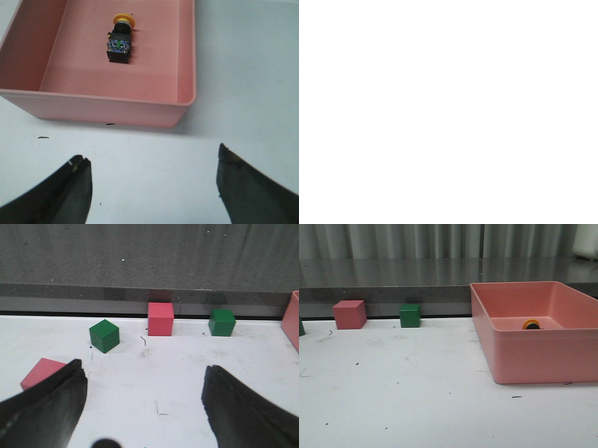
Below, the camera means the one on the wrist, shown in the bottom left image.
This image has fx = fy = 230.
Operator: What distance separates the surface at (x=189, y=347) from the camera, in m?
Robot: Approximately 0.538 m.
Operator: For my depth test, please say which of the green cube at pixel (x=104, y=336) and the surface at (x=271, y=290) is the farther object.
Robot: The surface at (x=271, y=290).
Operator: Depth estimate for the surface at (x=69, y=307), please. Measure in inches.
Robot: Approximately 23.4 in.
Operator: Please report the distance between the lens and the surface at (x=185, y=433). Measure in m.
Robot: Approximately 0.379 m.
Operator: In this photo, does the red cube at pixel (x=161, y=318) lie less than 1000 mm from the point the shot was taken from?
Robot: Yes.
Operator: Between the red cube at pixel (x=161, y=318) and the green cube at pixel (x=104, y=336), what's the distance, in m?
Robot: Approximately 0.136 m.
